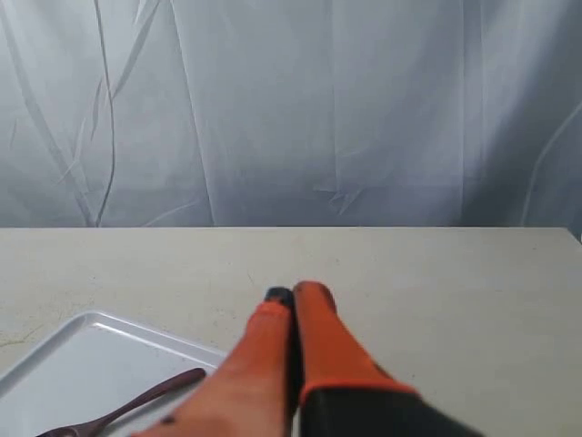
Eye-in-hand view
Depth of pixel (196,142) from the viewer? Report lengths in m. About 0.812 m
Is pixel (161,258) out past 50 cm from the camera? Yes
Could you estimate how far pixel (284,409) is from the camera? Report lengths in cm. About 6.8 cm
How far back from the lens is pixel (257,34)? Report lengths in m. About 0.702 m
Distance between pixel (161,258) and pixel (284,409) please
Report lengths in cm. About 65.7 cm
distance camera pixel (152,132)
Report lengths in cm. About 81.2 cm
